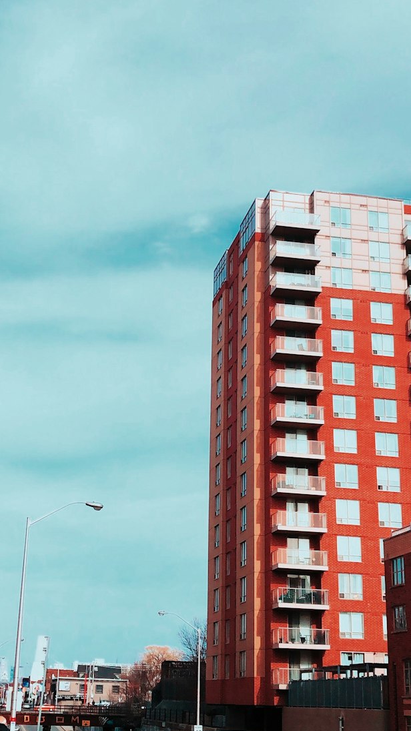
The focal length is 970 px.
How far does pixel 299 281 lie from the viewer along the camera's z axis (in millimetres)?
61466

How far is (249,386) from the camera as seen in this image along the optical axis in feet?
202

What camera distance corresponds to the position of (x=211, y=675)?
6399 cm

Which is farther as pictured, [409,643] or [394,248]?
[394,248]

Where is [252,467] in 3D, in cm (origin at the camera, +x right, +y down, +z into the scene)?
(285, 618, 5874)

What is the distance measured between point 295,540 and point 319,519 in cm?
187

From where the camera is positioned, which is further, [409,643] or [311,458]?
[311,458]

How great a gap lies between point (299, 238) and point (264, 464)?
15374mm

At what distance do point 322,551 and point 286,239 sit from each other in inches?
803

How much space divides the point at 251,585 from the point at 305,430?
993cm

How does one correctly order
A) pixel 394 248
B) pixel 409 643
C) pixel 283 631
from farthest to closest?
pixel 394 248 → pixel 283 631 → pixel 409 643

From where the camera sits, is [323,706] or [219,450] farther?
[219,450]

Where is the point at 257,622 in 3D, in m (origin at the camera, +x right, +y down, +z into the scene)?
(3.00, 14.75, 55.50)

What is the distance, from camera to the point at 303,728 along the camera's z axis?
5090 centimetres

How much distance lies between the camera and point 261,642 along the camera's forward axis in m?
55.4

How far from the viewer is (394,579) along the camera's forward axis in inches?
1823

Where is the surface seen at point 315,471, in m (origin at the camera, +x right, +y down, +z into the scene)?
(6.69, 6.46, 59.21)

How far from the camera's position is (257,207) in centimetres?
6377

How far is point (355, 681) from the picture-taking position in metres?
47.6

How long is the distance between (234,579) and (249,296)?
18.2 m

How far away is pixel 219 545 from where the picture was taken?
65535 mm

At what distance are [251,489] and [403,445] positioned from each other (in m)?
10.1

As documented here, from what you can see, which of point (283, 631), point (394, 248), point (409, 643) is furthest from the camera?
point (394, 248)
